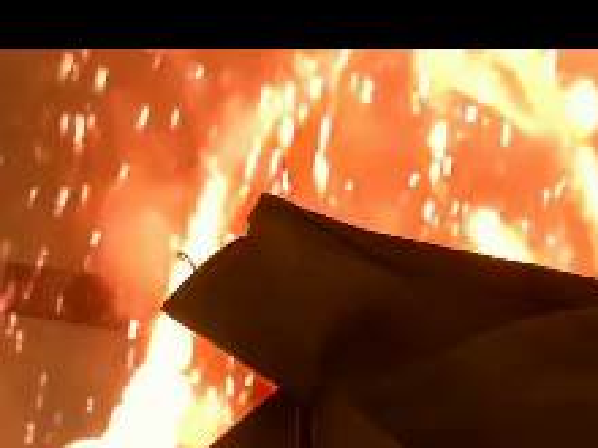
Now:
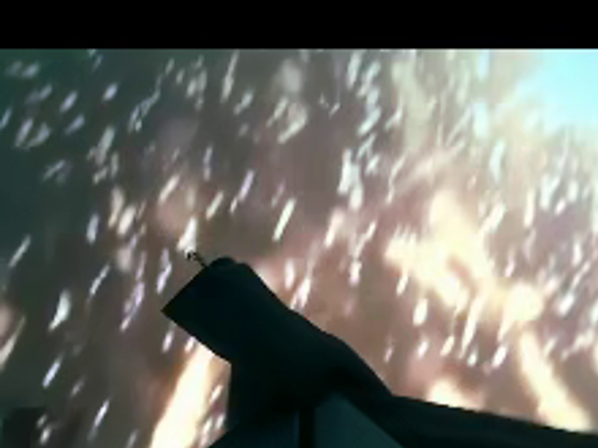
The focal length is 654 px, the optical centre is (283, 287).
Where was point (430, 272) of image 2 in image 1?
[475, 84]
